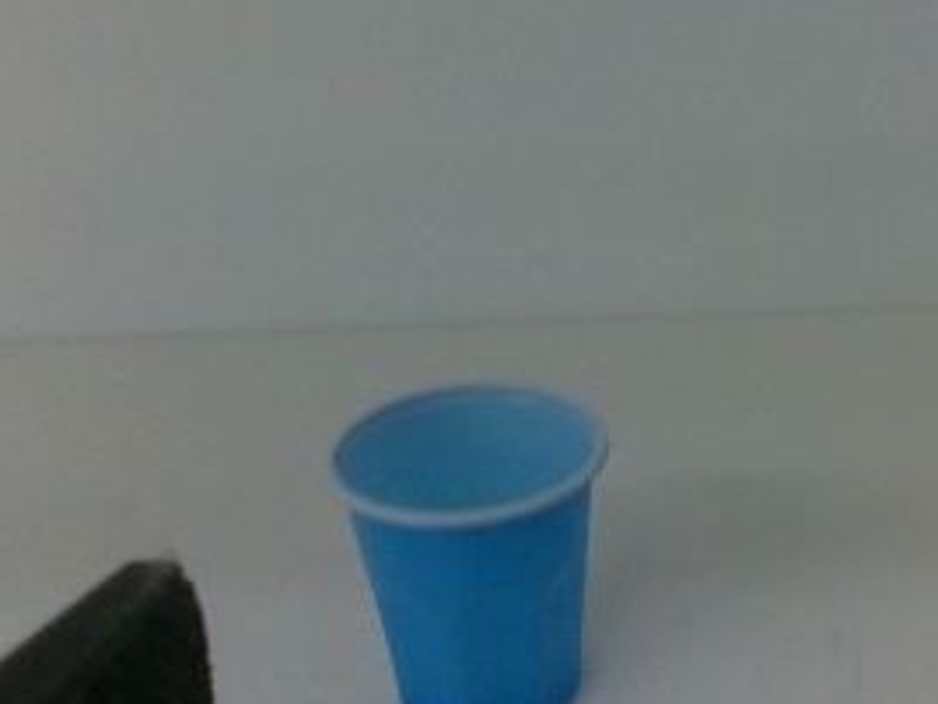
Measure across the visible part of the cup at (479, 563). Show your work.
Physical size: about 5.4 cm
Opposite edges: (365, 563), (582, 563)
Apparent size = 582 - 365 = 217 px
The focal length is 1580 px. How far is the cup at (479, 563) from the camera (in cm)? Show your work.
Distance = focal length * physical size / apparent size = 1580 * 5.4 / 217 = 39.3 cm
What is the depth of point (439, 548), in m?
0.376
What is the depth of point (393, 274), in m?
0.650
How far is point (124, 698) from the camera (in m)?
0.100
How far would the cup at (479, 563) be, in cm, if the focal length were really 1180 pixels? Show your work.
Distance = focal length * physical size / apparent size = 1180 * 5.4 / 217 = 29.4 cm
